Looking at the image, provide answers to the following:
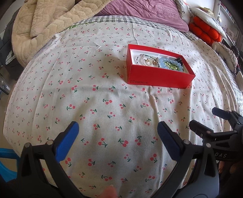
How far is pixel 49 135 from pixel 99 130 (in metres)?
0.111

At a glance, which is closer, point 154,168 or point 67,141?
point 67,141

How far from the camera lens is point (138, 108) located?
7.45 inches

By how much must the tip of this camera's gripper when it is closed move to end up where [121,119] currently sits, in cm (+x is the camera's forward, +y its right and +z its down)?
(4.5, 0.8, 0.9)

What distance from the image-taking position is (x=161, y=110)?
18.9 centimetres

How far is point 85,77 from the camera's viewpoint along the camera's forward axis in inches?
8.47

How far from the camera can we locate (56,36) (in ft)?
1.125

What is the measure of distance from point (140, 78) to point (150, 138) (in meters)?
0.126

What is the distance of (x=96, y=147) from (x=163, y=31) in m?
0.566

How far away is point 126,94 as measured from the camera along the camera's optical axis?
204mm

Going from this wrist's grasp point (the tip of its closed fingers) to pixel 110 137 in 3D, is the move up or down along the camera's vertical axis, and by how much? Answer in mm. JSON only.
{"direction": "down", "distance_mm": 37}

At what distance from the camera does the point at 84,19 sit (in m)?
0.393

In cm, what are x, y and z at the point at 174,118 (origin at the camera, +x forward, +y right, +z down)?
(18.1, 12.9, 5.0)

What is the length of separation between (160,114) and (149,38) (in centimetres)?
36.2

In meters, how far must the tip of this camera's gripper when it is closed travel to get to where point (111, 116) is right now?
0.047

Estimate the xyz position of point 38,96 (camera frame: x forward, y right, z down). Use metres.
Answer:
(0.194, -0.223, 0.000)

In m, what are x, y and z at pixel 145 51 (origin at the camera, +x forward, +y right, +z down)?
(0.230, 0.077, -0.124)

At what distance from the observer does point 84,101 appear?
188 millimetres

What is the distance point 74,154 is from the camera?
0.130 metres

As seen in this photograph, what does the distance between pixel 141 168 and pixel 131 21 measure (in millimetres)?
574

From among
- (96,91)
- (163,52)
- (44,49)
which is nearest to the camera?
(96,91)

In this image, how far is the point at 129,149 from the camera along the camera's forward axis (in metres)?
0.144

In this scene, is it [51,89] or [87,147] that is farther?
[51,89]

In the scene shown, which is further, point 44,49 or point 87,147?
point 44,49

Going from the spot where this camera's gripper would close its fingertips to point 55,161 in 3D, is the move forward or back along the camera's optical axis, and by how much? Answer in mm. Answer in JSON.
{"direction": "back", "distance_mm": 89}

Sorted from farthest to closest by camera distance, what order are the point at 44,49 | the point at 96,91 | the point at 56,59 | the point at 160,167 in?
the point at 44,49, the point at 56,59, the point at 96,91, the point at 160,167

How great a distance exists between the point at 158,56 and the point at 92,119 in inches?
9.27
